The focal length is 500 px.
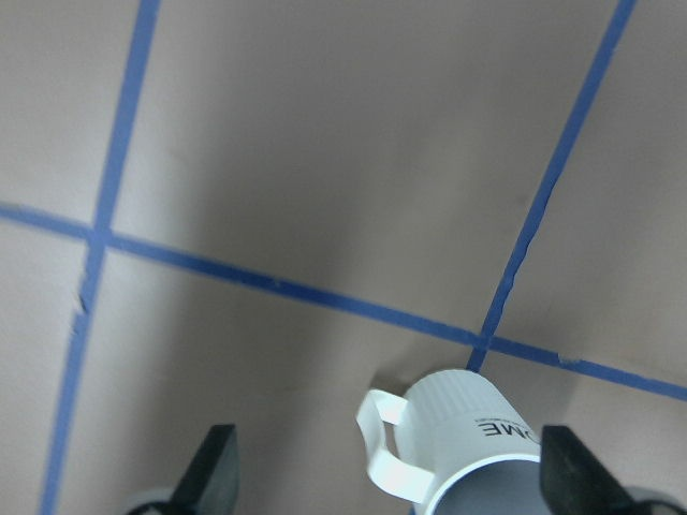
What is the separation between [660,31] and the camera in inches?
11.39

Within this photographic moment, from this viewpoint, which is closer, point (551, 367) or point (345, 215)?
point (345, 215)

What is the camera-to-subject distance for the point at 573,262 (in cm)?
32.1

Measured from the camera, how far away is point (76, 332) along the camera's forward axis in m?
0.295

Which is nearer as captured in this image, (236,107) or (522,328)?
(236,107)

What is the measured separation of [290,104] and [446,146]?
93 mm

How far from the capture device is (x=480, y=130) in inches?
11.51

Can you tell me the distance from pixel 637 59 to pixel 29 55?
1.105 ft

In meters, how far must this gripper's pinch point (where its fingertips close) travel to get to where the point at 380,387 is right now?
0.171

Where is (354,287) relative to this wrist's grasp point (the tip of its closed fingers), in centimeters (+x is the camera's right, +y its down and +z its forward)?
(-0.7, -4.0, 14.8)

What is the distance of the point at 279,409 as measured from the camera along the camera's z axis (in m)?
0.323

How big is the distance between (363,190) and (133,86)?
0.137m

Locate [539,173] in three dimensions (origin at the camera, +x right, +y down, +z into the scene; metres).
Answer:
(0.118, -0.053, 0.303)

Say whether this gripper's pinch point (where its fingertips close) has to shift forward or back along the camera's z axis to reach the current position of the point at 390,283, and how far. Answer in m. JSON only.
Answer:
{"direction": "forward", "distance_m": 0.150}

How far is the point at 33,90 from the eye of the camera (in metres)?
0.260

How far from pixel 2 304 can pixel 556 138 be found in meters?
0.339

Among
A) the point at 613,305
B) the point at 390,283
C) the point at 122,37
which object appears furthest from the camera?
the point at 613,305

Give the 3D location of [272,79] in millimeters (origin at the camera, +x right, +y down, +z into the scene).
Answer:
(-41, -98, 272)

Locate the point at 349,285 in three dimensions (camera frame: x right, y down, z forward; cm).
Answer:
(0.2, 1.6, 30.7)

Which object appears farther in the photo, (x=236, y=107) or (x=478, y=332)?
(x=478, y=332)

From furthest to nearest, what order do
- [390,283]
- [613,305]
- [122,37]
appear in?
[613,305] > [390,283] > [122,37]

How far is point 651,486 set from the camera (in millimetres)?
375

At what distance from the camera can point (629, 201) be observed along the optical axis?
31.5 centimetres

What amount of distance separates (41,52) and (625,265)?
36.5cm

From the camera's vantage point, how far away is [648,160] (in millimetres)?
309

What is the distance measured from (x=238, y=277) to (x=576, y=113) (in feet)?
0.736

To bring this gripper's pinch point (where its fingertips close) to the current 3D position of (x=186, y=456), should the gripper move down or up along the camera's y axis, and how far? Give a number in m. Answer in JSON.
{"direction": "down", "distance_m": 0.071}
